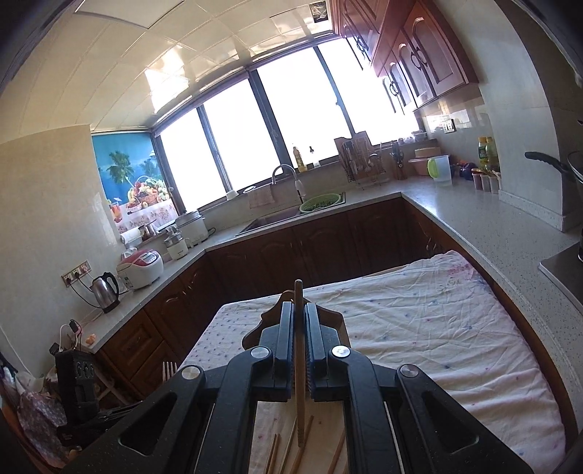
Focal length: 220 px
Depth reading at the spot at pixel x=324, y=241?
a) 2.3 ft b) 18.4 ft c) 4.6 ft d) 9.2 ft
c) 4.6 ft
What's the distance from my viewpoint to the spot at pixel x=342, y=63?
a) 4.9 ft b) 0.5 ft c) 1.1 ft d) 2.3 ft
a) 4.9 ft
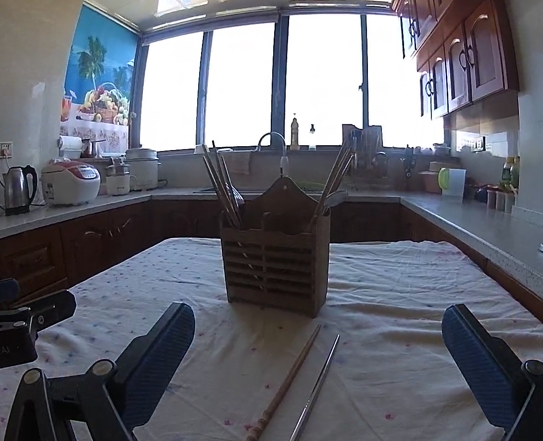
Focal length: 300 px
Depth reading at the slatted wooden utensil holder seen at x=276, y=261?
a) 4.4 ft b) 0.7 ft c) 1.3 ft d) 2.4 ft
c) 1.3 ft
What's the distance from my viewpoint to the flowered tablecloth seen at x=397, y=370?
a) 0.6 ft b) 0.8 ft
b) 0.8 ft
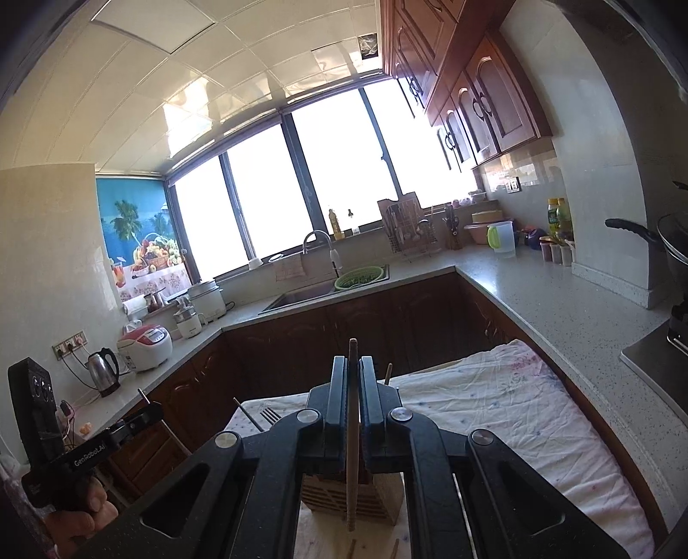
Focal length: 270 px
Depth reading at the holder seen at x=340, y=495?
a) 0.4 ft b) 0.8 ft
b) 0.8 ft
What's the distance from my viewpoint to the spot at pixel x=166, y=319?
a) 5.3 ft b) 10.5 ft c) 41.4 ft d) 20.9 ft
a) 5.3 ft
